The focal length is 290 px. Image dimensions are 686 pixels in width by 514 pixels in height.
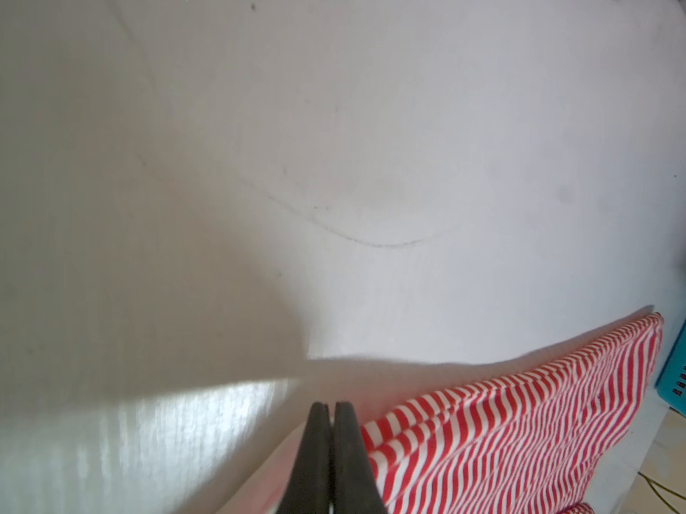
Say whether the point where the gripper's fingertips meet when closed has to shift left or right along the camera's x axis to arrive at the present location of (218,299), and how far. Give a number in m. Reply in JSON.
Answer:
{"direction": "left", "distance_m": 0.033}

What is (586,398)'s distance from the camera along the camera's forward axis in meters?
0.261

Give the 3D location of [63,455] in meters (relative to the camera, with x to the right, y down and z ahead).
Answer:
(-0.075, 0.050, 0.074)

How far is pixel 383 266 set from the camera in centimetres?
11.1

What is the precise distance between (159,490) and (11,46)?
115 millimetres

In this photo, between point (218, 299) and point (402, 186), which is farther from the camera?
point (402, 186)

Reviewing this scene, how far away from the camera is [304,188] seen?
0.088m

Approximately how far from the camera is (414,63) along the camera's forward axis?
9.5cm

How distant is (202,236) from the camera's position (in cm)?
7.7

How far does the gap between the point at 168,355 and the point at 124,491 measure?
4.4 cm

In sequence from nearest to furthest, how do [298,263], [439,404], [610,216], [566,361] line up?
[298,263] → [439,404] → [610,216] → [566,361]

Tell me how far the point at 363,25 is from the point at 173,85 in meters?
0.055

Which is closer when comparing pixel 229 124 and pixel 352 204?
pixel 229 124

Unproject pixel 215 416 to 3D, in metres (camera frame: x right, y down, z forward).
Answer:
(-0.043, 0.049, 0.094)

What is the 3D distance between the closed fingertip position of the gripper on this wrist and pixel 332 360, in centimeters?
2.2

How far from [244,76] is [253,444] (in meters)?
0.113

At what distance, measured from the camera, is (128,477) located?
85 mm

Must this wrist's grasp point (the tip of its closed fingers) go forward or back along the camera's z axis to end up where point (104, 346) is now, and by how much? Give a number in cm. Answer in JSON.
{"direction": "back", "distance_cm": 2.2}

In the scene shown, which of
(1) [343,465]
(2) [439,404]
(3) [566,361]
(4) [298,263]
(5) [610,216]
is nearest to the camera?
(1) [343,465]

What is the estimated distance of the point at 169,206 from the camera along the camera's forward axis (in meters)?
0.072

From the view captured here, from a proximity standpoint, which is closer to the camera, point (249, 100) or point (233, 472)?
point (249, 100)

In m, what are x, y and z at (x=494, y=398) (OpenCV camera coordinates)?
(0.089, 0.078, 0.173)

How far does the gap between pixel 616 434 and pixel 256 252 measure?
431mm

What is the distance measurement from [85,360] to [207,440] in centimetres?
4.5

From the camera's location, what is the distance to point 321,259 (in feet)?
0.320

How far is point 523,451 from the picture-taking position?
221 millimetres

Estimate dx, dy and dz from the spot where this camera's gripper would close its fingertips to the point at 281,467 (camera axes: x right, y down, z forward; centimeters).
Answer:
(-1.9, 2.4, 1.3)
